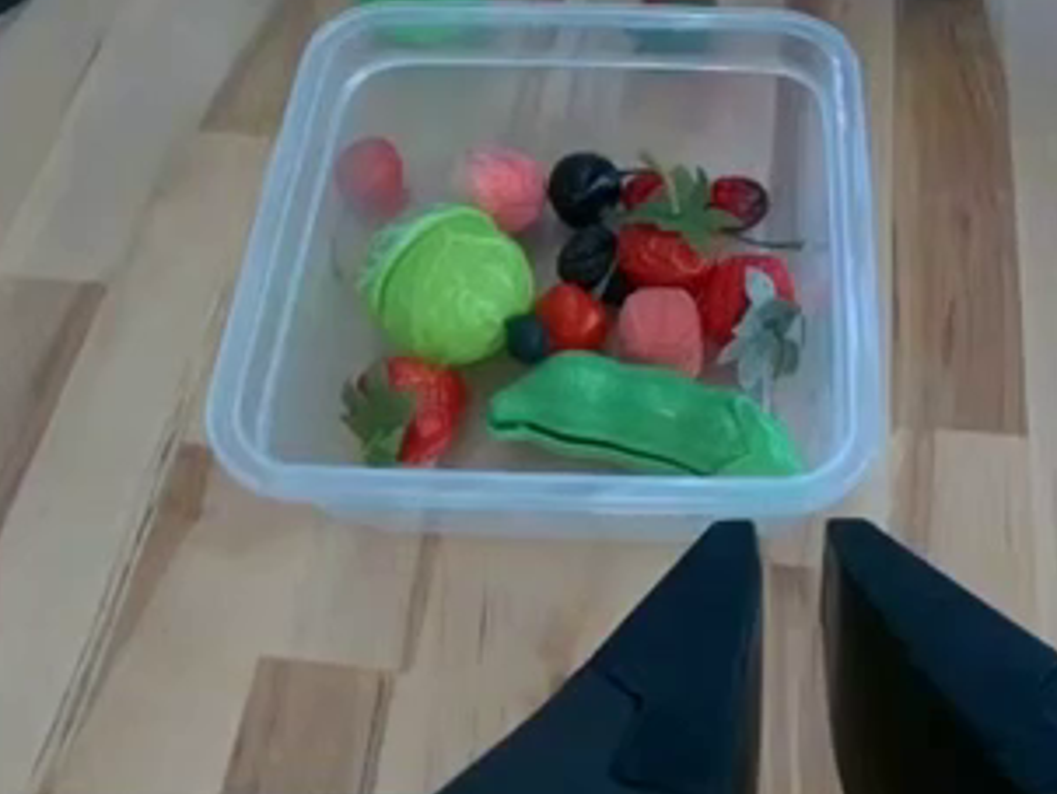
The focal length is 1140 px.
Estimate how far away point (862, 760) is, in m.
0.088
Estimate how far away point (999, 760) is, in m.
0.062
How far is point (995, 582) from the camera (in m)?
0.331
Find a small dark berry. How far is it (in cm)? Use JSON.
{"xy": [586, 253], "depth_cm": 35.7}
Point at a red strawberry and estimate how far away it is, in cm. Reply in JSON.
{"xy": [407, 393], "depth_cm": 33.5}
